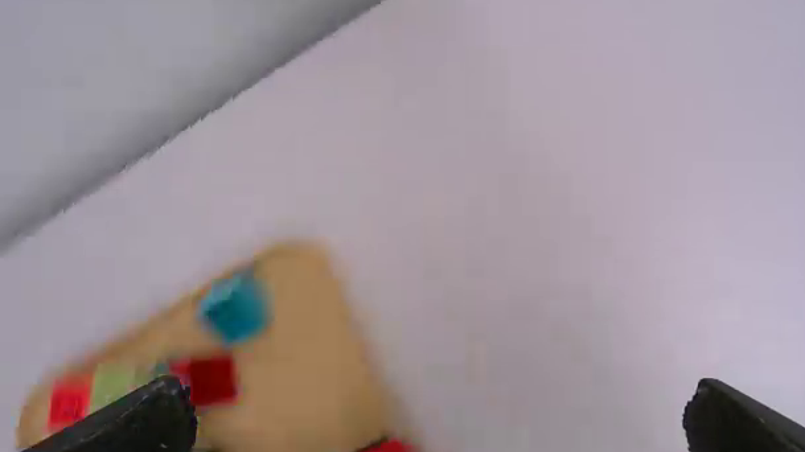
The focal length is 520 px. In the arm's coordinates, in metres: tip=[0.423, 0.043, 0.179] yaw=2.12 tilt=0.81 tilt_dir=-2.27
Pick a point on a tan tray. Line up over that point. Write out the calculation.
Tan tray: pixel (311, 348)
Spot straight below the gripper: (555, 390)
Error right in the picture ≈ -0.149 m
Error up in the picture ≈ 0.025 m
Picture right, in the arm's axes = (cos(yaw), sin(yaw)) = (cos(2.12), sin(2.12)) = (-0.522, 0.853)
Picture up, in the arm's axes = (-sin(yaw), cos(yaw)) = (-0.853, -0.522)
Move = error right · picture right + error up · picture up = -0.149 · (-0.522, 0.853) + 0.025 · (-0.853, -0.522) = (0.056, -0.140) m
Target = tip + move = (0.423, 0.043) + (0.056, -0.140) = (0.479, -0.097) m
Distance to move = √(0.056² + (-0.140)²) = 0.151 m
Lined up before the move (within 0.02 m)? 0.151 ≥ 0.02, so no
